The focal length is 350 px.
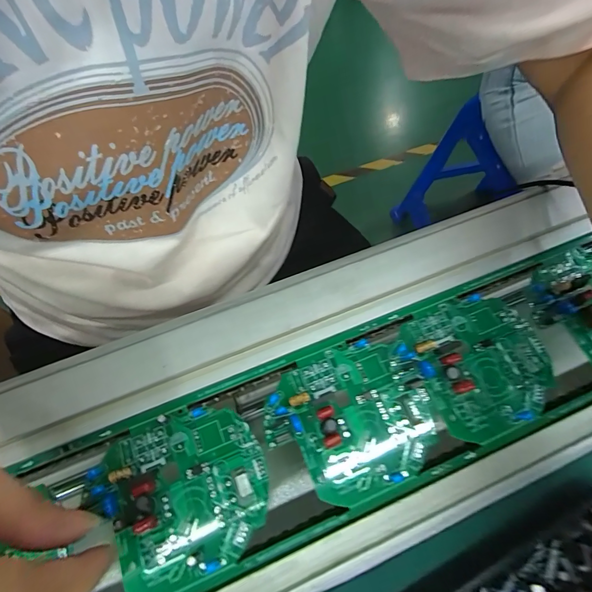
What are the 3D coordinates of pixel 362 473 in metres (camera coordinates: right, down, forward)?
(0.037, 0.099, 0.192)

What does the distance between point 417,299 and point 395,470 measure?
107 millimetres

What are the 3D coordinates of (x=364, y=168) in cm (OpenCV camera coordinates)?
(26.0, -48.5, 131.9)

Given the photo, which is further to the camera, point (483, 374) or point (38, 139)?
point (483, 374)

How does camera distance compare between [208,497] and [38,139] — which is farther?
[208,497]

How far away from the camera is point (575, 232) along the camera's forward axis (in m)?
0.237

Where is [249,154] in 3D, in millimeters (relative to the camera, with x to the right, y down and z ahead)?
(-30, -92, 226)

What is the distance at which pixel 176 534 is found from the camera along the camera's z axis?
0.596 feet

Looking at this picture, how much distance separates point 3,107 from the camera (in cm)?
14.9

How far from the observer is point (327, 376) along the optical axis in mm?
215

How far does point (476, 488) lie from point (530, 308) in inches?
4.77

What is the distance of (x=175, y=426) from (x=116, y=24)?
0.642ft

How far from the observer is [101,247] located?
0.233 meters

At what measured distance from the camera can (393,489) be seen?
18.8 cm

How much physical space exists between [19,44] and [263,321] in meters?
0.165

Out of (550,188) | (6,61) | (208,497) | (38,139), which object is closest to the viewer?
(6,61)

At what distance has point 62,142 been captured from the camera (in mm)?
166

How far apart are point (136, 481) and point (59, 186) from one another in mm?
163

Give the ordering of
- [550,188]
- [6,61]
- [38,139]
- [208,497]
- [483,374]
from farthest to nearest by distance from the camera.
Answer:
[550,188] > [483,374] > [208,497] > [38,139] > [6,61]

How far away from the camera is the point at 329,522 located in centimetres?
18.2

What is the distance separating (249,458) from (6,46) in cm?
21.6

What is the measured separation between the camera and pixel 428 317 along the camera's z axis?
9.02 inches

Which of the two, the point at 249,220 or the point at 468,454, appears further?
the point at 249,220
